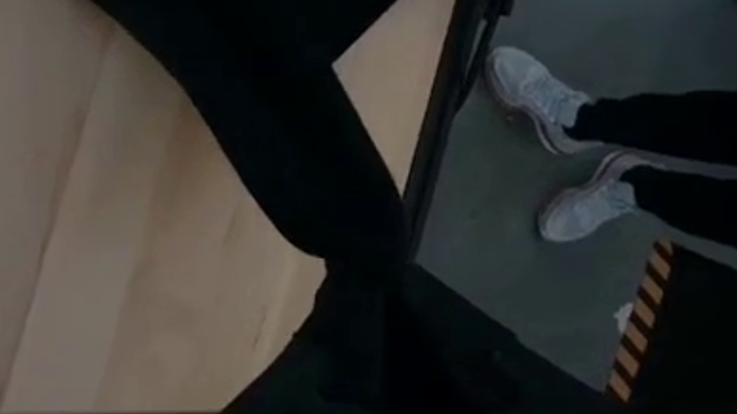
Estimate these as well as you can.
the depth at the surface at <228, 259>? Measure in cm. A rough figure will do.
36 centimetres.
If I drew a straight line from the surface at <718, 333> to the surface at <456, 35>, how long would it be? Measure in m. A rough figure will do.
1.57 metres.
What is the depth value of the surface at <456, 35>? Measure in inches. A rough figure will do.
16 inches.
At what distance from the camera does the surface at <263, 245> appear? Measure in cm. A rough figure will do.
37 centimetres.
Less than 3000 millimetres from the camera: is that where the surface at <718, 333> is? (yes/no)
Yes.
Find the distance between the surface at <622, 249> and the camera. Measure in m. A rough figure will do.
1.55 metres.
